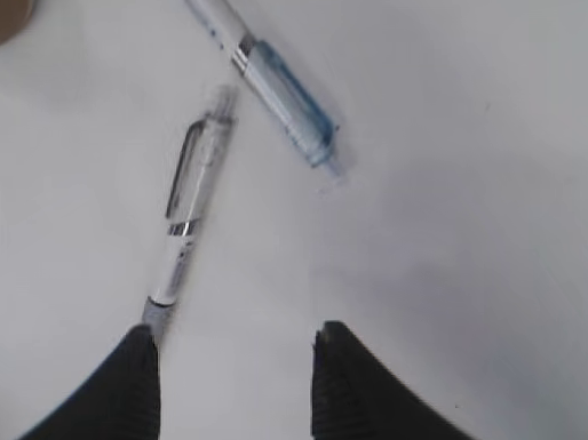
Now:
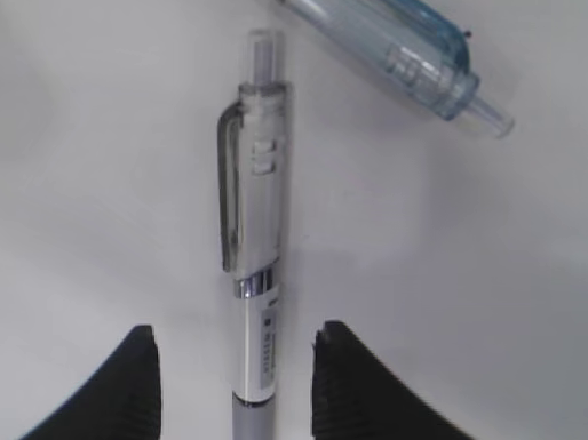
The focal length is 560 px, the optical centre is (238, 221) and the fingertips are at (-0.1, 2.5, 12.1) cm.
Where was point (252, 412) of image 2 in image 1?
[158, 309]
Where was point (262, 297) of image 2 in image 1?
[182, 238]
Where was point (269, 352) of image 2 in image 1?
[177, 274]
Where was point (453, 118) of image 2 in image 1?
[316, 167]
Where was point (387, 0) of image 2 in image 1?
[296, 96]
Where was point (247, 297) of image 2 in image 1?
[173, 236]
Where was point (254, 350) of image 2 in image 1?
[168, 270]
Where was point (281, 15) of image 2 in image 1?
[239, 83]
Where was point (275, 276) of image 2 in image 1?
[194, 229]
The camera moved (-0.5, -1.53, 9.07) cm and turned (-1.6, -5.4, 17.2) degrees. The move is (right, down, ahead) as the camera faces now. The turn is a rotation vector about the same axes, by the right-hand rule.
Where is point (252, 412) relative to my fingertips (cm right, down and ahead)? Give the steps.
In image 1: (158, 309)
Lens distortion: small
Without the rotation = (158, 309) rotated by (1.6, 5.4, -17.2) degrees = (238, 304)
Parallax in y = 304 - 412 = -108 px
Pixels from centre = 304 - 221 = 83 px
Depth = (focal length · move down - pixels from centre · move ahead) / parallax = (560 · (-1.53) - 83 · 9.07) / (-108) = (-856.8 - 752.81) / (-108) = -1609.61 / (-108) = 14.9 cm
Right of the camera = (x - centre x) · depth / focal length = (252 - 238) · 14.9 / 560 = 0.4 cm
Down from the camera = (y - centre y) · depth / focal length = (412 - 221) · 14.9 / 560 = 5.1 cm
From the fingertips = (right, down, depth) - fingertips = (0.4, 5.1, 14.9) - (-0.1, 2.5, 12.1) = (0.5, 2.6, 2.8) cm
Is that point where the fingertips would close? no
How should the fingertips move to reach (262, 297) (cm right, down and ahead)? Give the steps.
In image 1: (182, 238)
Lens distortion: small
Without the rotation = (182, 238) rotated by (1.6, 5.4, -17.2) degrees = (239, 230)
Parallax in y = 230 - 297 = -67 px
Pixels from centre = 230 - 221 = 9 px
Depth = (focal length · move down - pixels from centre · move ahead) / parallax = (560 · (-1.53) - 9 · 9.07) / (-67) = (-856.8 - 81.63) / (-67) = -938.43 / (-67) = 14.0 cm
Right of the camera = (x - centre x) · depth / focal length = (262 - 238) · 14.0 / 560 = 0.6 cm
Down from the camera = (y - centre y) · depth / focal length = (297 - 221) · 14.0 / 560 = 1.9 cm
From the fingertips = (right, down, depth) - fingertips = (0.6, 1.9, 14.0) - (-0.1, 2.5, 12.1) = (0.7, -0.6, 1.9) cm
Is that point where the fingertips would close? no
